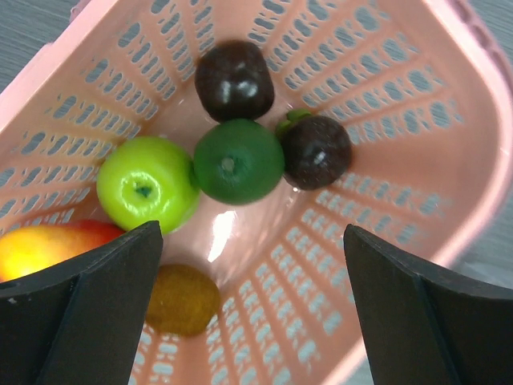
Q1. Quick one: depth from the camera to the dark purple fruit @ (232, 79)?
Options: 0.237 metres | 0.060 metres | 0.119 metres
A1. 0.237 metres

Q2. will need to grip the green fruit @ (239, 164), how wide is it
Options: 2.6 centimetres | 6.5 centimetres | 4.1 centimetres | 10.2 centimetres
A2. 6.5 centimetres

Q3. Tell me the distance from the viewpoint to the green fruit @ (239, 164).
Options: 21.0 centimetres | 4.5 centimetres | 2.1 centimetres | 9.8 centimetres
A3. 21.0 centimetres

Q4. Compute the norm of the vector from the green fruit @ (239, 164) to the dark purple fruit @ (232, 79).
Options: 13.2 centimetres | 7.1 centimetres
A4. 7.1 centimetres

